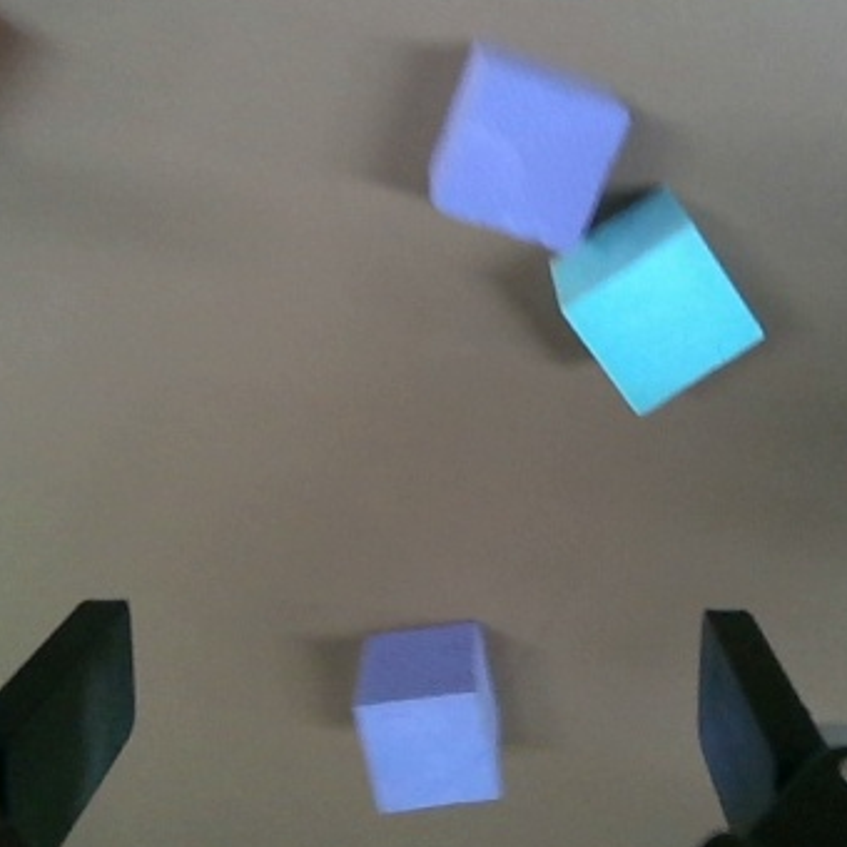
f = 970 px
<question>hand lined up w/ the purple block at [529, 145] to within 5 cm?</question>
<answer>no</answer>
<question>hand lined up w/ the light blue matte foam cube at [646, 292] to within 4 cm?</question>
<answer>no</answer>
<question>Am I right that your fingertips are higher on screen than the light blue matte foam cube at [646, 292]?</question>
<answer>no</answer>
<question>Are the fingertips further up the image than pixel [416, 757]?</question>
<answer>yes</answer>
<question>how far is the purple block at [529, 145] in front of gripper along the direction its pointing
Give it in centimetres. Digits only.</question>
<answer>20.3</answer>
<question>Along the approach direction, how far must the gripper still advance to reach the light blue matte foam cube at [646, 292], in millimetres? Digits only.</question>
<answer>223</answer>
